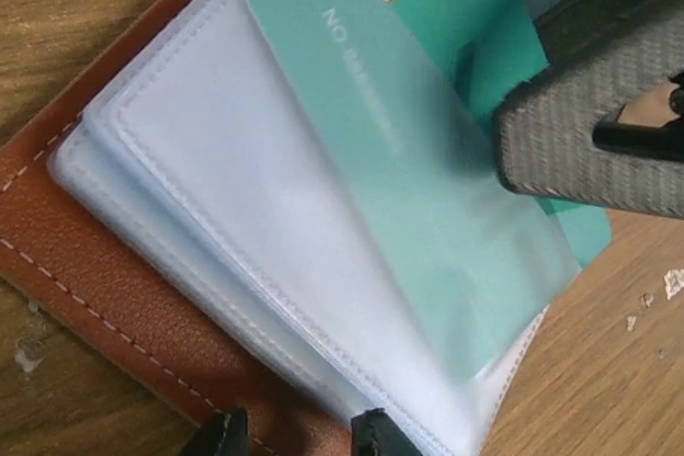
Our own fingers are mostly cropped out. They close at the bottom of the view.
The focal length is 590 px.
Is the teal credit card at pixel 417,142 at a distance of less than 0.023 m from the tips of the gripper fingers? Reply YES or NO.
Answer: NO.
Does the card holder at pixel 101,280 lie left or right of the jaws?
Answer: left
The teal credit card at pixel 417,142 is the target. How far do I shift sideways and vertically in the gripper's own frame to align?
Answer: 0.022 m right, 0.041 m up.
